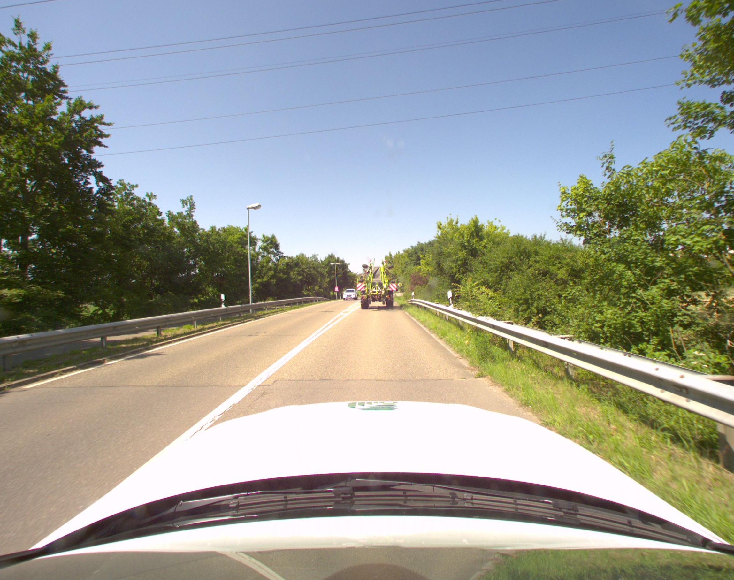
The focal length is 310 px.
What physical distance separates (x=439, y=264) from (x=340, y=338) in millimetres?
11432

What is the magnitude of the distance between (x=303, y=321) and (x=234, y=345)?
5.85 metres

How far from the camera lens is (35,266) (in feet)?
42.2

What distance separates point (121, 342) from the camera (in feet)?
26.5

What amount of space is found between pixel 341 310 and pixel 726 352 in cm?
1738

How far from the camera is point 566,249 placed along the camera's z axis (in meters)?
8.69

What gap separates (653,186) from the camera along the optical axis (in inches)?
230

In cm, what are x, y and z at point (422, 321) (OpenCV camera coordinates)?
(226, 128, 1259)

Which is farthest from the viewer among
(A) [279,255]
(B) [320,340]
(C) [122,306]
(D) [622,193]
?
(A) [279,255]

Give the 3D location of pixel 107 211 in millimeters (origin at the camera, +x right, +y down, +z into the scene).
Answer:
(-11561, -3446, 13774)

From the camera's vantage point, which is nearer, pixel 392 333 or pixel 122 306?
pixel 392 333

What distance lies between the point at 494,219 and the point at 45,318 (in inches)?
937

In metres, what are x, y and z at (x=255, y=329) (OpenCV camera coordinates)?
(-3.93, 1.39, 10.99)

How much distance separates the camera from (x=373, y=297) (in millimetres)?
19948

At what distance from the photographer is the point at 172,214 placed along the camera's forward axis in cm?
1901

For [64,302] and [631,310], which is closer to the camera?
[631,310]

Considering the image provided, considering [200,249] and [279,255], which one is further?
[279,255]

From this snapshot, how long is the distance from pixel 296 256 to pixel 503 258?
4858 centimetres

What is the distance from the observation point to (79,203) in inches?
476

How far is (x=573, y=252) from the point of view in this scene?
9113 mm

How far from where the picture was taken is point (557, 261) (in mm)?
8917

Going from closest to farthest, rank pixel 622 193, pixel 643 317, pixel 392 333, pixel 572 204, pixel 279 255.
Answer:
pixel 643 317 < pixel 622 193 < pixel 572 204 < pixel 392 333 < pixel 279 255

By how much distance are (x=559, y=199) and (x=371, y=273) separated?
15.2m
